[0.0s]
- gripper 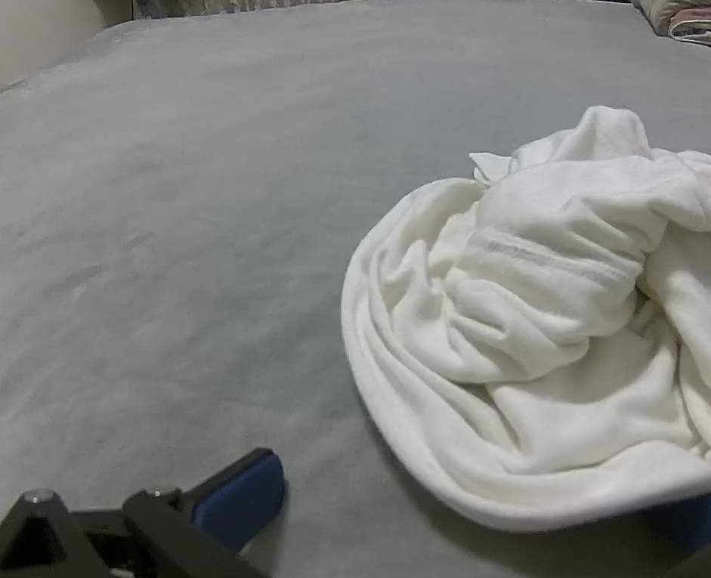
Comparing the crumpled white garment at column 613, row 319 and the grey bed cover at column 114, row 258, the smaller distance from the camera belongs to the crumpled white garment.
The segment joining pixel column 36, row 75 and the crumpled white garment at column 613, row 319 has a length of one hundred forty-five centimetres.
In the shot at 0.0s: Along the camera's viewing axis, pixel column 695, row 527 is nine centimetres out.
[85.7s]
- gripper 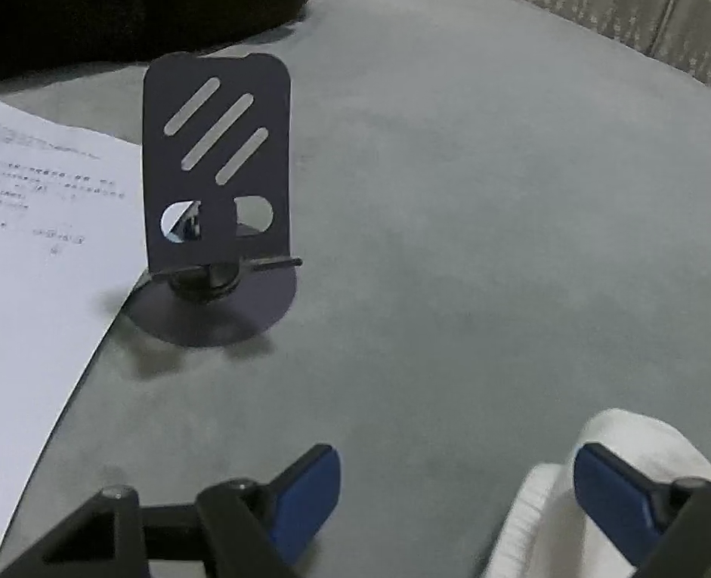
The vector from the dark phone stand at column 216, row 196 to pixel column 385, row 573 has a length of fourteen centimetres.
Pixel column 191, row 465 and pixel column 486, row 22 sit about ninety-six centimetres from each other.
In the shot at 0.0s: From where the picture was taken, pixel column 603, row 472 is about eleven centimetres away.
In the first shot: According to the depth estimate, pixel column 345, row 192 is twenty-nine centimetres from the camera.
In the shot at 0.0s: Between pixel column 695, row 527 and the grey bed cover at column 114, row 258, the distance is twenty-seven centimetres.
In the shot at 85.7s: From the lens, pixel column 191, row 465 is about eighteen centimetres away.
